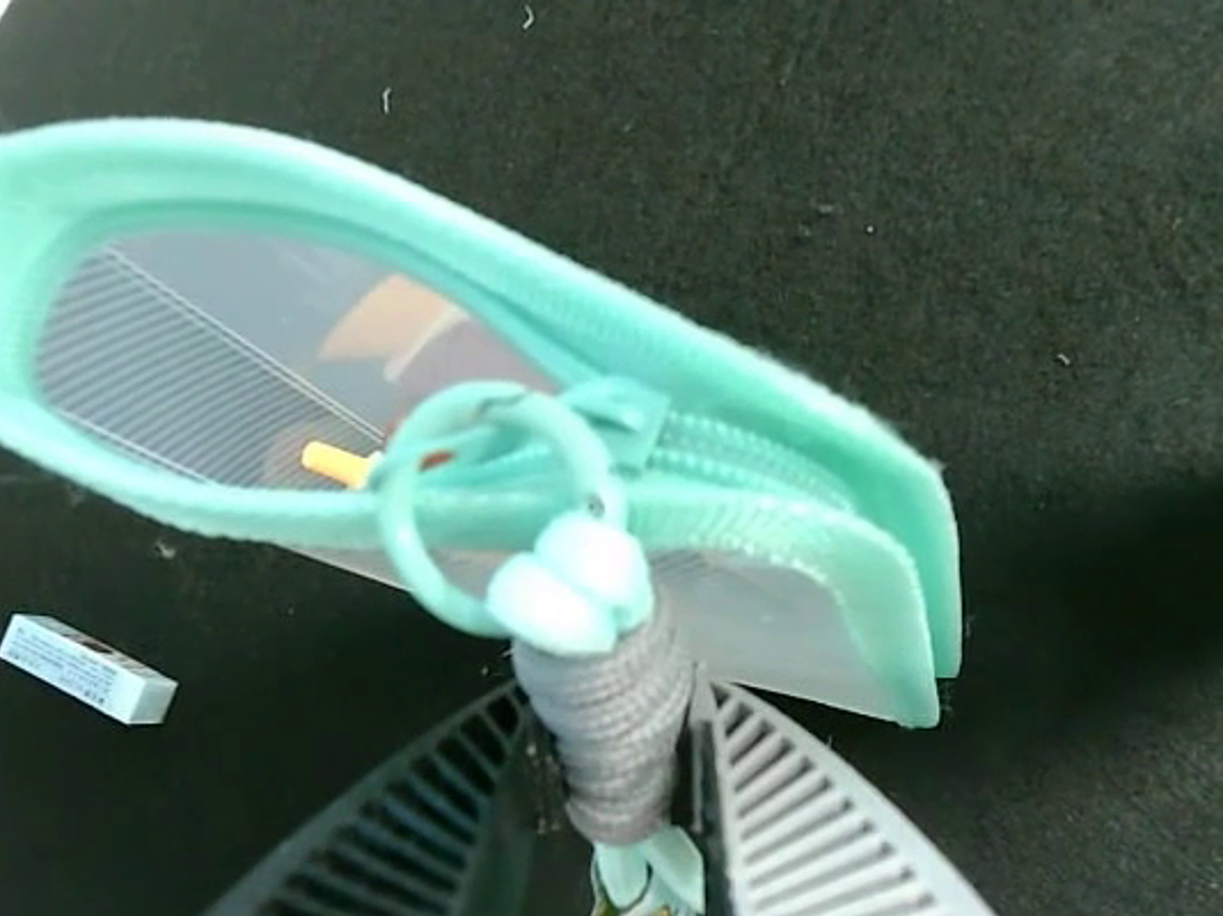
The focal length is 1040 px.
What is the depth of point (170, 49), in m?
0.37
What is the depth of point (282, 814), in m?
0.33
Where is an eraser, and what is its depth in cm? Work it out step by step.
Pixel: (51, 651)
Edge pixels: (73, 694), (101, 641)
Apparent span = sqrt((101 - 73)^2 + (694 - 641)^2) = 60 px
Actual span ≈ 2.0 cm
Depth = focal length * actual span / apparent span = 1040 * 2.0 / 60 = 34.7 cm
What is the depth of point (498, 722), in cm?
12.1
